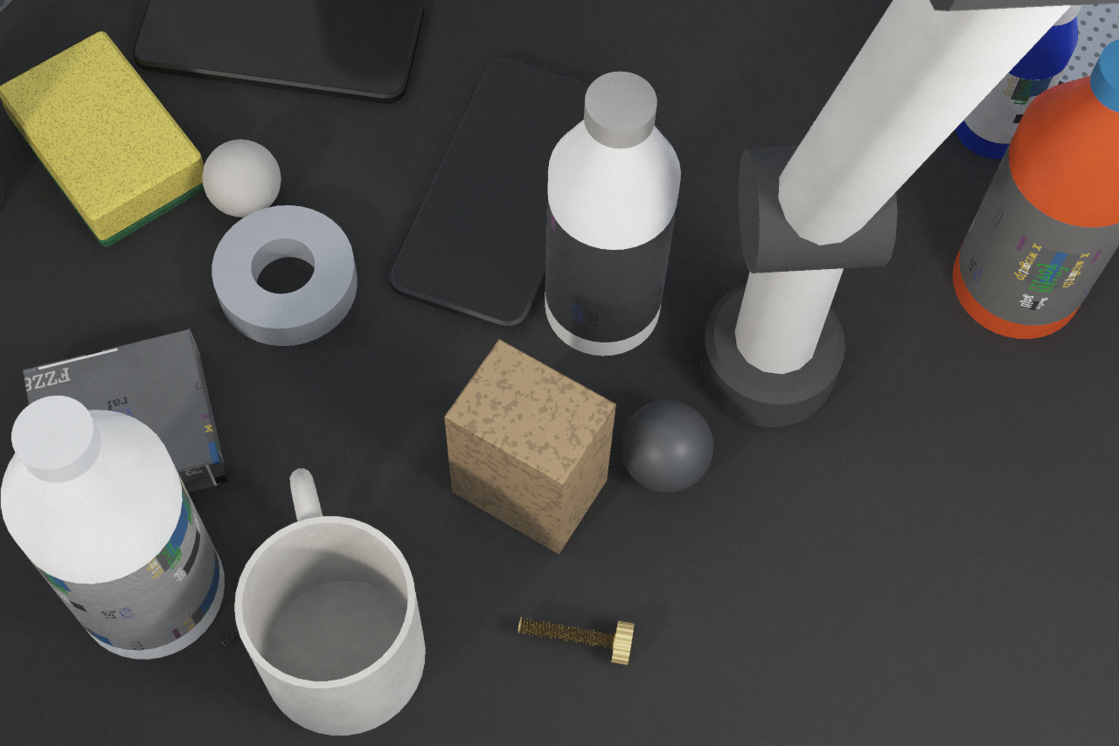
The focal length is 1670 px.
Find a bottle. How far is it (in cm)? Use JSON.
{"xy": [610, 219], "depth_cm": 72.6}
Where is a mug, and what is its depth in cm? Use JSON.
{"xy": [331, 619], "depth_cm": 77.4}
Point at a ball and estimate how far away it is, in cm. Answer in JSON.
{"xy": [667, 445], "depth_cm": 77.4}
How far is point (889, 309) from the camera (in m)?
0.86
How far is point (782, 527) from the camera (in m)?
0.80
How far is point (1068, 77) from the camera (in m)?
2.04
